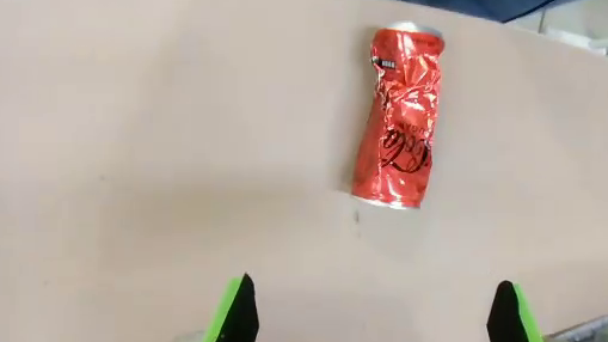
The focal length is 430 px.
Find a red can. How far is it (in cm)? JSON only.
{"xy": [393, 168], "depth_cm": 28.6}
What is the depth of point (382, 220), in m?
0.34
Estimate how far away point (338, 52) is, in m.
0.31
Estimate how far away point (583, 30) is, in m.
1.39
